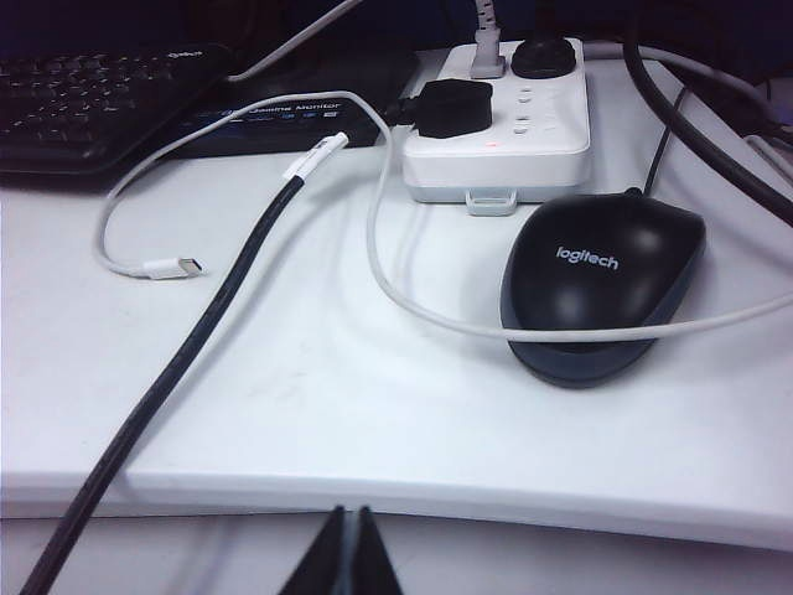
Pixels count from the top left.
Prompt: The black mouse located at x=600, y=285 is fixed. To meet it, should the white power strip located at x=497, y=117 go farther from the camera or closer to the camera? Reply with one of those two words.
Response: Closer.

Prompt: which way does the white power strip located at x=497, y=117 move in the image to get to the black mouse located at x=600, y=285, up or down?
Response: Down.

Prompt: Which sideways move, left or right, gets the gripper away from the white power strip located at x=497, y=117?
Response: Left.

Prompt: which direction does the black mouse located at x=600, y=285 have to move sideways to be centered in the pic?
Response: Left.

